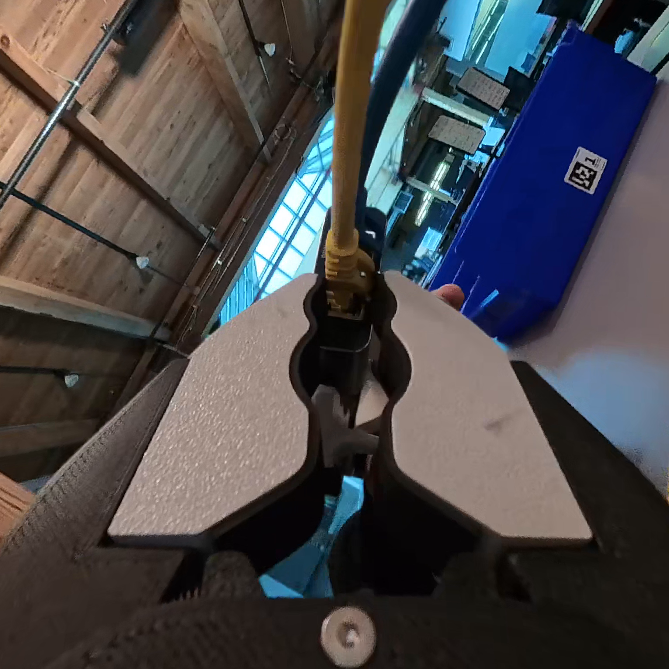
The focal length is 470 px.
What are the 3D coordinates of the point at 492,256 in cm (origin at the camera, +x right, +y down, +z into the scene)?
(13.9, -7.1, 40.3)

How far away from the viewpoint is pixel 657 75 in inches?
17.97

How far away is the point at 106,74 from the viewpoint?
3.258 metres

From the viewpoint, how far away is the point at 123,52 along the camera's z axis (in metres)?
3.303

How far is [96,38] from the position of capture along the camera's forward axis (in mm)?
3031

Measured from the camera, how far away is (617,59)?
440 millimetres

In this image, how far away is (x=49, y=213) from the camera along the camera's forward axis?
3.373 m

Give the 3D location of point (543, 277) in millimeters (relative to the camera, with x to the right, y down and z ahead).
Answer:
(184, -53, 406)

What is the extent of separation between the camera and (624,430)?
8.64 inches

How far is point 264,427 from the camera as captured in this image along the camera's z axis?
8.1cm

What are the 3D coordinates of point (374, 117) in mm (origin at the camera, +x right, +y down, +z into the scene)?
(8, -45, 93)

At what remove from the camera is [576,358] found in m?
0.314
